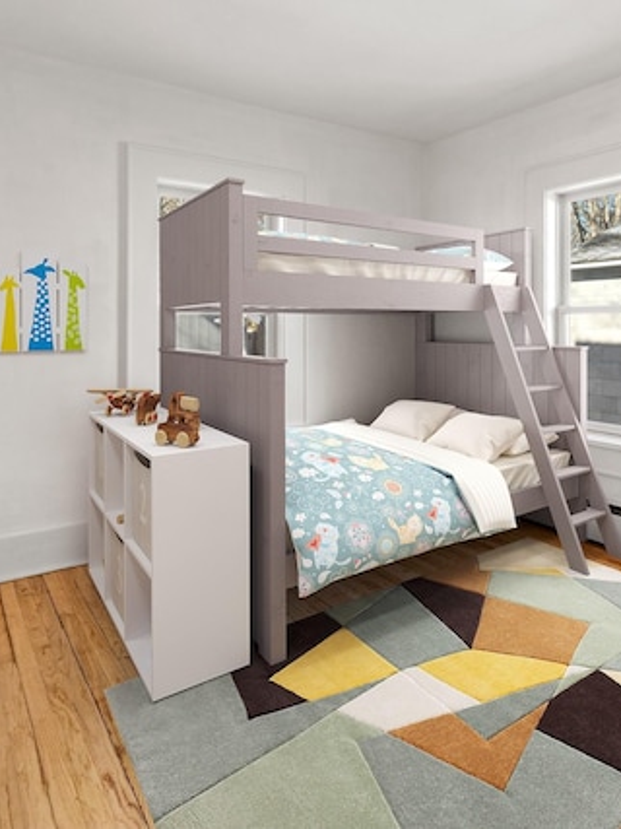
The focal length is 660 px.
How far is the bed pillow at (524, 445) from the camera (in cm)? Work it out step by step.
Edge pixels: (503, 454), (558, 437)
Physical size: about 31.6 cm
Apparent size = sqrt((558 - 503)^2 + (454 - 437)^2) = 58 px
Depth = focal length * physical size / apparent size = 660 * 31.6 / 58 = 359.6 cm
